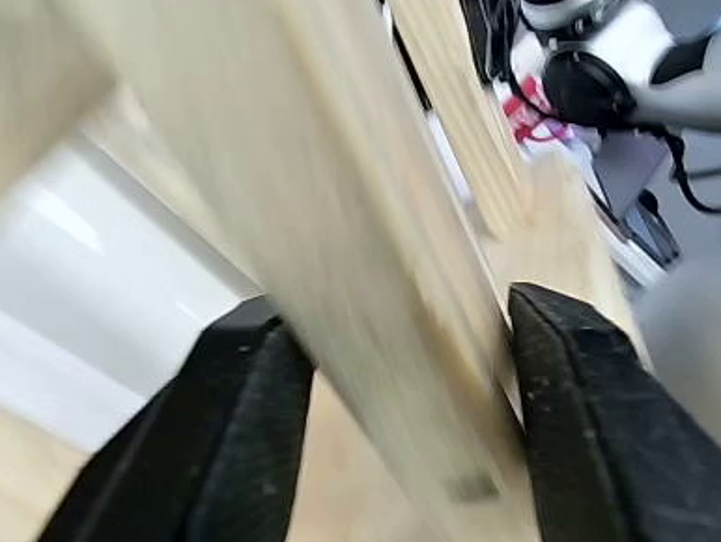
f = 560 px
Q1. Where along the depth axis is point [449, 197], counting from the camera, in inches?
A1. roughly 3.6 in

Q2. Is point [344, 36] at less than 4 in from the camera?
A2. yes

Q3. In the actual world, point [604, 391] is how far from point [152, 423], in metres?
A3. roughly 0.051 m

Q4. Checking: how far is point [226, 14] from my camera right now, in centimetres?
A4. roughly 6.5 cm

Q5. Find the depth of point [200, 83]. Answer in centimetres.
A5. roughly 6.8 cm

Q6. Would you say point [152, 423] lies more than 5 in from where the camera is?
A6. no

